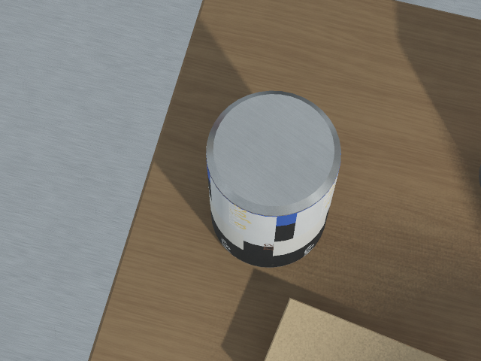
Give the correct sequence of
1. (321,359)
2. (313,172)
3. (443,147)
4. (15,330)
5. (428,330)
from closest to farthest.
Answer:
(313,172) → (321,359) → (428,330) → (443,147) → (15,330)

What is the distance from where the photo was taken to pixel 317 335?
0.590 m

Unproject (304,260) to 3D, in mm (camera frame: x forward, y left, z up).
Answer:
(641, -40, -51)

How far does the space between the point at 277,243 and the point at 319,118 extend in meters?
0.080

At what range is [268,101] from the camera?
558mm

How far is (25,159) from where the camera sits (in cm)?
158.2

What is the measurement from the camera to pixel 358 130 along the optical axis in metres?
0.672

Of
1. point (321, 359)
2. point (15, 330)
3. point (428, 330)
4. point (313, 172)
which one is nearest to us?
point (313, 172)

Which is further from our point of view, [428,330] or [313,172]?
[428,330]

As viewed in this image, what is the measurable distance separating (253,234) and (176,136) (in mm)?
124

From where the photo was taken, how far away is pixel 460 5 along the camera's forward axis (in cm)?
167.9

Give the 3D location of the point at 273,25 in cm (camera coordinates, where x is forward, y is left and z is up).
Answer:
(70.0, -2.3, 10.8)

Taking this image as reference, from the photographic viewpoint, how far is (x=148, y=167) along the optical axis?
157.7 cm

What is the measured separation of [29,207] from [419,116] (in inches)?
38.88

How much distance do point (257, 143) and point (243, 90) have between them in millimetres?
139

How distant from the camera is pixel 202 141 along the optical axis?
0.669 meters

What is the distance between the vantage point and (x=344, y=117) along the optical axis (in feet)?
2.216

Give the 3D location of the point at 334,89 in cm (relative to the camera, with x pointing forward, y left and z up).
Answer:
(68.3, -6.3, 6.1)

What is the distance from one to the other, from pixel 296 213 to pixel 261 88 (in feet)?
0.534

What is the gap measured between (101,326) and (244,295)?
0.299 ft

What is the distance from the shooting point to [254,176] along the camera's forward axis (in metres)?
0.543

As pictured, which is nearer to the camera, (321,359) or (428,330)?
(321,359)

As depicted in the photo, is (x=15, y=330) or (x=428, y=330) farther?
(x=15, y=330)
